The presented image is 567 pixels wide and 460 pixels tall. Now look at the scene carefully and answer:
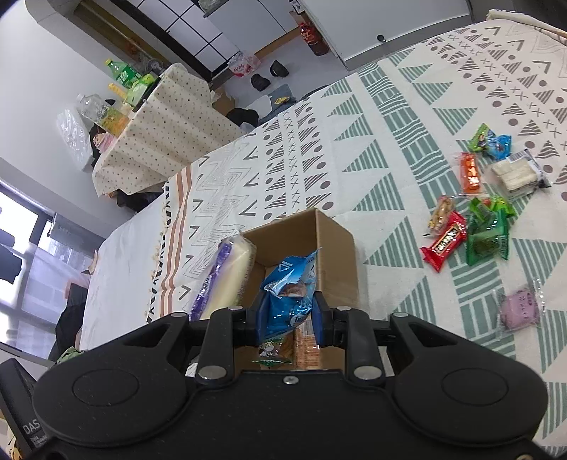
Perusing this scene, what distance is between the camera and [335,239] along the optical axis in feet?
0.894

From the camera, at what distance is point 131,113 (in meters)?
0.756

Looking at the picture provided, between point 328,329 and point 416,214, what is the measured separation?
0.264 meters

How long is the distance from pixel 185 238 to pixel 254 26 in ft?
7.916

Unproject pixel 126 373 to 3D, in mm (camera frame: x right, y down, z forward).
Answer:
(-40, 34, 48)

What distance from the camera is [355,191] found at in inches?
15.03

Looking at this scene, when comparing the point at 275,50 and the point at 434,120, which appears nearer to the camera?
the point at 434,120

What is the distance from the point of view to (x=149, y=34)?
6.991ft

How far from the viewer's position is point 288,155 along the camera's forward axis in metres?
0.530

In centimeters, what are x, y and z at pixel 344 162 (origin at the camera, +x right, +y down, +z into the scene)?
(8.9, -11.8, 42.4)

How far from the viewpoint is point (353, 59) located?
1280 millimetres

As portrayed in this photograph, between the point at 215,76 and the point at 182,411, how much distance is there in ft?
11.835

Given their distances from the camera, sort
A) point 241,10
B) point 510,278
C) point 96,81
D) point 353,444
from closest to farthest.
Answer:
1. point 353,444
2. point 510,278
3. point 96,81
4. point 241,10

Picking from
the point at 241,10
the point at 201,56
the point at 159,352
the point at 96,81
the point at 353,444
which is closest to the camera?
the point at 353,444

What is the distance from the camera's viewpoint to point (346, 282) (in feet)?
0.873

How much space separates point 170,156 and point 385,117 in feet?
2.399

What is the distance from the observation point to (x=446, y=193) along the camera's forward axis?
0.963 ft

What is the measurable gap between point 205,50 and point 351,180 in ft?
10.508

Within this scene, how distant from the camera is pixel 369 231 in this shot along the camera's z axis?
339 mm

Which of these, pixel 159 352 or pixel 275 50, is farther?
pixel 275 50

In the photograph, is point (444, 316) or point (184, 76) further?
point (184, 76)

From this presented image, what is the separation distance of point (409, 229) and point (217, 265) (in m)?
0.228

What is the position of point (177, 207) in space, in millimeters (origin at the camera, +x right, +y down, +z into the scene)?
(-332, -75, 725)
